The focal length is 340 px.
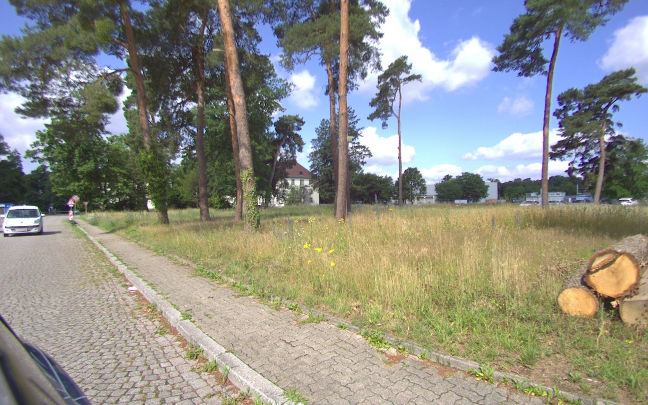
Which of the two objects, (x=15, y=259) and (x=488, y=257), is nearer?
(x=488, y=257)

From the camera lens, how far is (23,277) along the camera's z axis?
7.28 m

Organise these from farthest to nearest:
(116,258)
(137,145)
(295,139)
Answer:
(295,139) > (137,145) > (116,258)

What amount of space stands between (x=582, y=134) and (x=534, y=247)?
35.0 metres

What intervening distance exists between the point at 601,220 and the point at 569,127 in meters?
28.2

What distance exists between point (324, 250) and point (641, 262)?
17.1 feet

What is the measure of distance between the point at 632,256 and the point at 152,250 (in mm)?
11900

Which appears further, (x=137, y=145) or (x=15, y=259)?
(x=137, y=145)

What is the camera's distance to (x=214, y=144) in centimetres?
6232

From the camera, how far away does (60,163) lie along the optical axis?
56.9m

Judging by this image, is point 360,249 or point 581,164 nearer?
point 360,249

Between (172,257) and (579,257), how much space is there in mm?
9096

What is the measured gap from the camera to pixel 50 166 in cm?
6021

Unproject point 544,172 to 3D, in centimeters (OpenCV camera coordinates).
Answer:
(1828, -229, 2724)

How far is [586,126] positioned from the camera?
3219 cm

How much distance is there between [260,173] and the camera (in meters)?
59.9

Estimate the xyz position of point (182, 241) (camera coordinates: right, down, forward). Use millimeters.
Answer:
(-4353, 1244, 10770)

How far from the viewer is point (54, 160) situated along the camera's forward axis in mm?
56361

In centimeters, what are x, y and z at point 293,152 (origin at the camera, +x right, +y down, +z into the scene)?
(-506, -941, 6647)

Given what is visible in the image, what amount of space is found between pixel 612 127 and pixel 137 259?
43.0 meters

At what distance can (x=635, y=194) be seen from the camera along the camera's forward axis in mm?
47799

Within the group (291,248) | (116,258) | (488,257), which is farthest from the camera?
(116,258)

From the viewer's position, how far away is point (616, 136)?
110 feet
